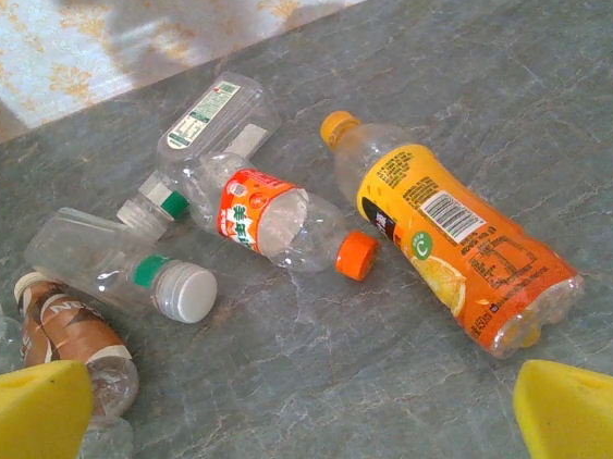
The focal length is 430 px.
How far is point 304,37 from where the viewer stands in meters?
0.48

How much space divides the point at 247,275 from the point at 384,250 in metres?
0.11

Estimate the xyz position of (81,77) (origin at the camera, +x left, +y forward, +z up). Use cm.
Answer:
(28.3, 52.2, 19.0)

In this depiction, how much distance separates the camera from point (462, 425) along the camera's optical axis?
233 mm

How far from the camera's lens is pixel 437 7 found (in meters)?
0.44

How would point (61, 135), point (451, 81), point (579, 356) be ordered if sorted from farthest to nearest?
point (61, 135) → point (451, 81) → point (579, 356)

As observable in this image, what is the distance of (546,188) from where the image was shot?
0.960 feet

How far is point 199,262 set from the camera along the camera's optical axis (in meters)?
0.35

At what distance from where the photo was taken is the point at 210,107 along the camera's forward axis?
1.176ft

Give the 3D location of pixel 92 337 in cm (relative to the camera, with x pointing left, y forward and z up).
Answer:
(14.0, 27.5, -7.1)

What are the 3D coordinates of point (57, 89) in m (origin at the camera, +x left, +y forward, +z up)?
(0.319, 0.532, 0.179)

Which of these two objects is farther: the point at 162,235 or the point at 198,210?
the point at 162,235

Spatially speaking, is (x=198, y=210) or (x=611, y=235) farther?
(x=198, y=210)

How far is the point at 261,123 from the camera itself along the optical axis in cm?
37.6

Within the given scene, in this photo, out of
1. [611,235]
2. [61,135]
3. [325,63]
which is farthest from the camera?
[61,135]

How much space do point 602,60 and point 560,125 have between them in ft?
0.25

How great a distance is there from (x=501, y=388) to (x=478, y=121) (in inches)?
8.13

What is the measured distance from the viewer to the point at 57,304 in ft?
1.01

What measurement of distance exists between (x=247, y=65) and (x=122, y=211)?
23.7 centimetres

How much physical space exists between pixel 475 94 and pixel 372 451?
0.29m

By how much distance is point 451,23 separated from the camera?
41.6 cm

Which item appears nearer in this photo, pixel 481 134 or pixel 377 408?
pixel 377 408

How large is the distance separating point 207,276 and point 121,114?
1.040 feet
